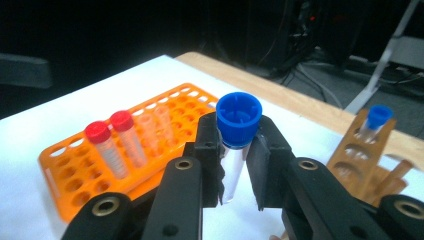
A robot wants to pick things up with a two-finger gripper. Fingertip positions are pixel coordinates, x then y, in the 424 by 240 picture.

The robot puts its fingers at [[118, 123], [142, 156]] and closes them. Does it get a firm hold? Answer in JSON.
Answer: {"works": true}

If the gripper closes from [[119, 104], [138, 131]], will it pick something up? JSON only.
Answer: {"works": false, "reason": "finger_hits_object"}

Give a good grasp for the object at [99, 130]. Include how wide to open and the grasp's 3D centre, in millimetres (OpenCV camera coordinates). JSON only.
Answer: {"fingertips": [[80, 168], [150, 126]], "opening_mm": 75, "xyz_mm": [-92, 26, 215]}

